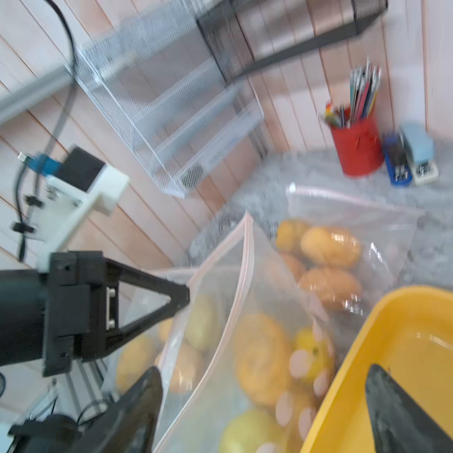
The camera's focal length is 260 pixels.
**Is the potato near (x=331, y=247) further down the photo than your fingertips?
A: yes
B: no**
B

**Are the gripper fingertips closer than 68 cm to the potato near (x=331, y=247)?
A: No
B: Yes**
B

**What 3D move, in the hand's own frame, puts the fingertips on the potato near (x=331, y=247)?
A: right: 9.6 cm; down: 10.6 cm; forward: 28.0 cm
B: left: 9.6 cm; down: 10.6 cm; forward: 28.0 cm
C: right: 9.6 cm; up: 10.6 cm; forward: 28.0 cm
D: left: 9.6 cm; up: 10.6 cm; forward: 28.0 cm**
A

